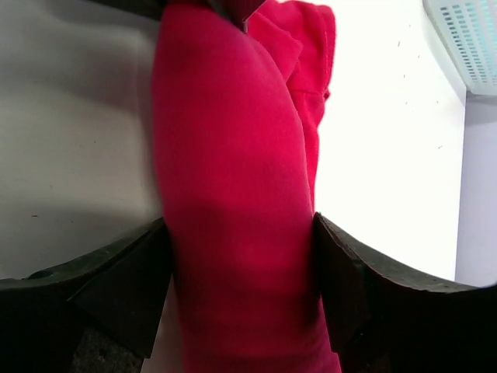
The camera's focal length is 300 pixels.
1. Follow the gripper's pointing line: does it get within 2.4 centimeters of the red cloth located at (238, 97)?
Nope
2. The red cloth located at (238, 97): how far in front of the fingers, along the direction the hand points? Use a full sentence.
For the fingertips to be even with the red cloth located at (238, 97), the arm must advance 0.7 inches.
